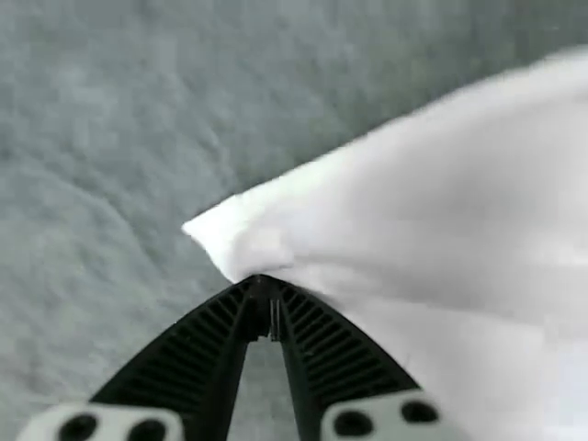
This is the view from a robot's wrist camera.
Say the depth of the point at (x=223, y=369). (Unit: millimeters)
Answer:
92
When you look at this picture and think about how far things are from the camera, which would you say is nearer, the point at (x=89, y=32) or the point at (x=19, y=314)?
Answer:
point at (x=89, y=32)
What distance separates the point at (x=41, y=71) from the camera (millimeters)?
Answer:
88
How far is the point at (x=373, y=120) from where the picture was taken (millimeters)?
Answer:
93
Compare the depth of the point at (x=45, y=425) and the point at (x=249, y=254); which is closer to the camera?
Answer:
point at (x=45, y=425)
